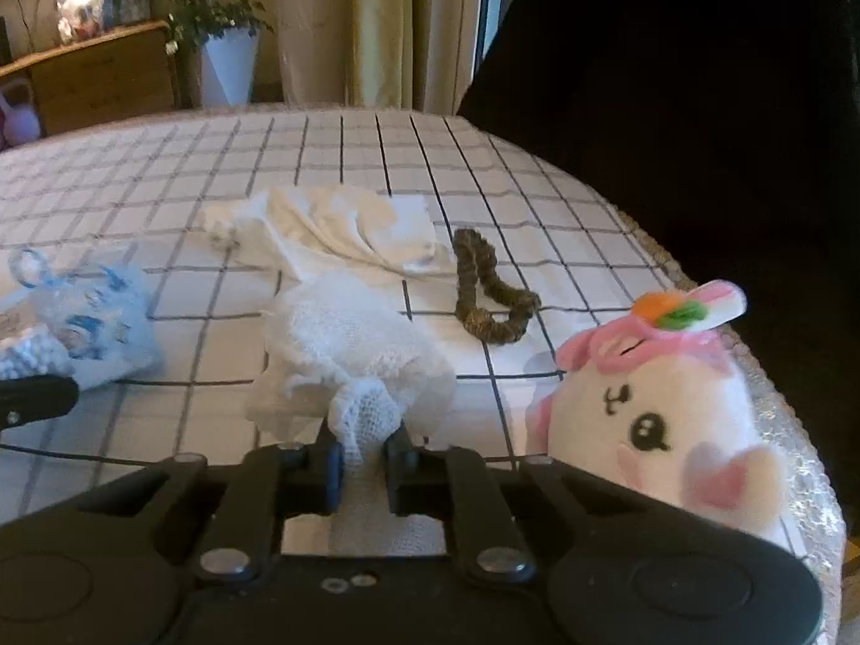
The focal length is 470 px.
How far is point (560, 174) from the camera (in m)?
0.41
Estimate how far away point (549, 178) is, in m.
0.40
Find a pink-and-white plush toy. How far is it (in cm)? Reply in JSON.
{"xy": [650, 408], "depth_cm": 12.3}
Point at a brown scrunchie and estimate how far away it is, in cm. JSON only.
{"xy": [475, 255], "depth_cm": 27.6}
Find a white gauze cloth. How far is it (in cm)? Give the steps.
Pixel: (303, 232)
Endpoints: (209, 238), (433, 227)
Apparent size = sqrt((433 - 209)^2 + (238 - 227)^2) = 224 px
True size ≈ 15.6 cm
Depth = focal length * true size / apparent size = 470 * 15.6 / 224 = 32.7 cm
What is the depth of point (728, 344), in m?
0.25
